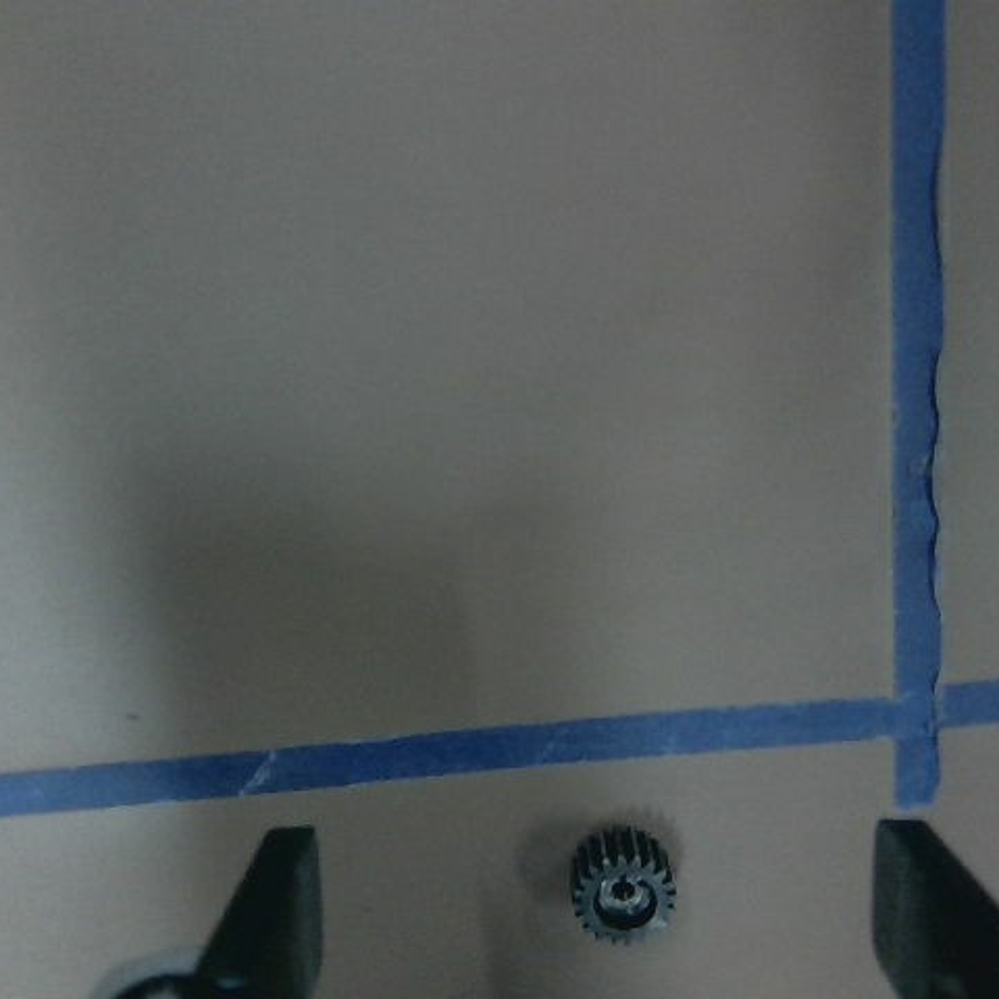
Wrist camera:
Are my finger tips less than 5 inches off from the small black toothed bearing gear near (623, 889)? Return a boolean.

True

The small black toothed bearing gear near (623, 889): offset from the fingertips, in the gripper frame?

0.4 inches to the right, 1.2 inches down and 1.7 inches forward

